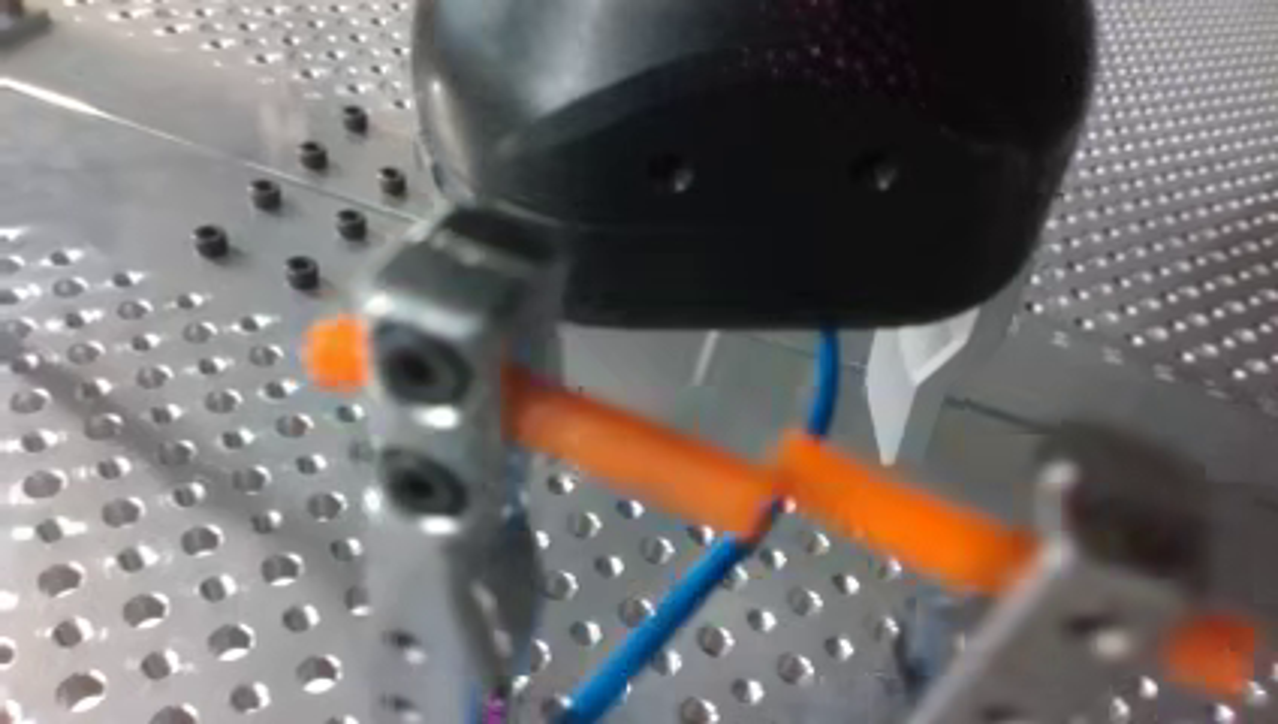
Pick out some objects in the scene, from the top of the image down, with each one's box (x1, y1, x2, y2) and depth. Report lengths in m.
1. black screw: [341, 106, 368, 136]; 0.346 m
2. black screw: [298, 142, 329, 172]; 0.324 m
3. black screw: [377, 166, 407, 196]; 0.324 m
4. black screw: [250, 178, 280, 211]; 0.302 m
5. black screw: [335, 208, 368, 241]; 0.301 m
6. black screw: [193, 226, 229, 259]; 0.279 m
7. black screw: [286, 256, 320, 293]; 0.278 m

